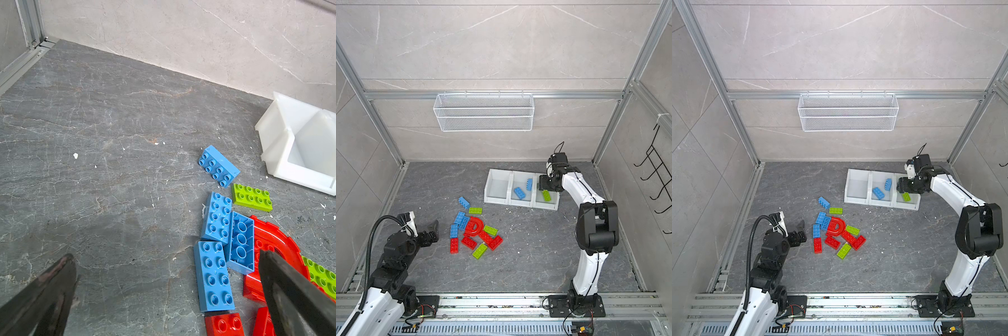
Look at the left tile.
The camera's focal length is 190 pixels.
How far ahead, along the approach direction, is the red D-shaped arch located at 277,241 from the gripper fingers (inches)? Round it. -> About 5 inches along the axis.
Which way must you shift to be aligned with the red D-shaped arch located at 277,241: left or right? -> Right for the red D-shaped arch located at 277,241.
